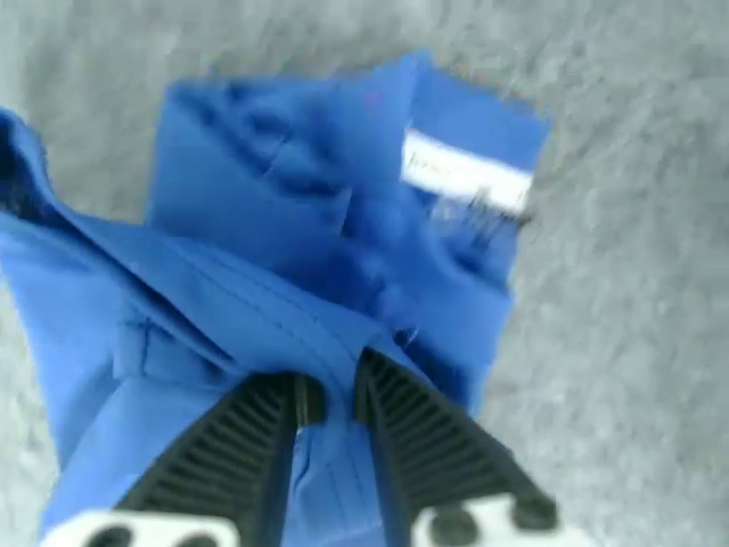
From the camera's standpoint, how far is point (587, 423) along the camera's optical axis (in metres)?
0.178

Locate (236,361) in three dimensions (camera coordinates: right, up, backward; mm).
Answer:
(-29, -20, -118)

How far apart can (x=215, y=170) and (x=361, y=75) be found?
0.051 meters

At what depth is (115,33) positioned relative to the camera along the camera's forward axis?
6.05 inches

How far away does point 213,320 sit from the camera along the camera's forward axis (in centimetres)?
11.3

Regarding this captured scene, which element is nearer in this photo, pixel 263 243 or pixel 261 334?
pixel 261 334

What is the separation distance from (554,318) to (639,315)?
0.026m

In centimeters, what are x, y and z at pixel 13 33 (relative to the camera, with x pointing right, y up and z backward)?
(-10.7, 7.4, -15.6)

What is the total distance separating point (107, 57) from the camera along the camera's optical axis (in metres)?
0.156

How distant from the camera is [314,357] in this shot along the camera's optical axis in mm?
119

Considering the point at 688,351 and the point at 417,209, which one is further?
the point at 688,351

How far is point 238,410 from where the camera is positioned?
0.103 m

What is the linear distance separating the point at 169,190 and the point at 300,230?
3.8 centimetres

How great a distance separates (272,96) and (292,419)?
84 mm

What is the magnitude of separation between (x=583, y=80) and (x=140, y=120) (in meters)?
0.133

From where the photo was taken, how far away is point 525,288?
16.6 cm

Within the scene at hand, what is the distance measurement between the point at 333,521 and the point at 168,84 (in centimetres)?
13.6

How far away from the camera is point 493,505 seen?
0.254 ft

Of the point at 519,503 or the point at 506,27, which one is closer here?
the point at 519,503

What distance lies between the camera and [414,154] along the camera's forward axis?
5.31 inches

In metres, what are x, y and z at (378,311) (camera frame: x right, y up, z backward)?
(0.004, -0.010, -0.145)

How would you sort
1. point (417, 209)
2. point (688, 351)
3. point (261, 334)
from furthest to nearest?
point (688, 351) > point (417, 209) > point (261, 334)

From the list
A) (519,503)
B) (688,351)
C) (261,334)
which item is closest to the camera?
(519,503)
